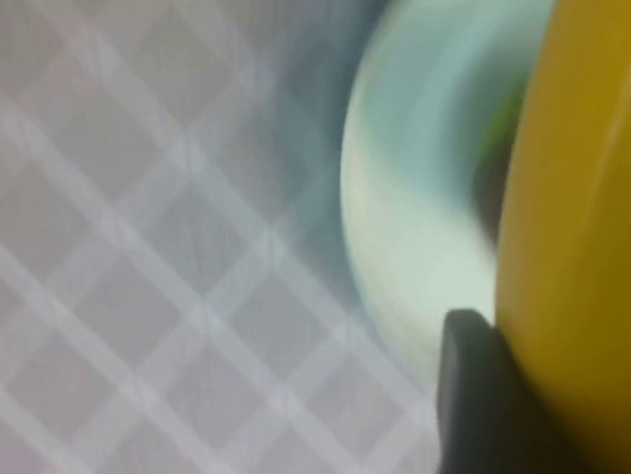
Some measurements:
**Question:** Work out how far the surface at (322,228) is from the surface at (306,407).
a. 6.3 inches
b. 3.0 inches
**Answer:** b

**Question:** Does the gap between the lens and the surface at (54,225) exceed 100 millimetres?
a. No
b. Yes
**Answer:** b

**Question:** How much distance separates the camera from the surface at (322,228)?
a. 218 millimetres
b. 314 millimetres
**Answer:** b

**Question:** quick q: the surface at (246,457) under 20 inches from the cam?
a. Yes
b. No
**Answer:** a

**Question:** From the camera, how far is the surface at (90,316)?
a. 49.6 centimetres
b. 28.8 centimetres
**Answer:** b

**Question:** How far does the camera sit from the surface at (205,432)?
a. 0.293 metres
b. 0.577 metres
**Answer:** a

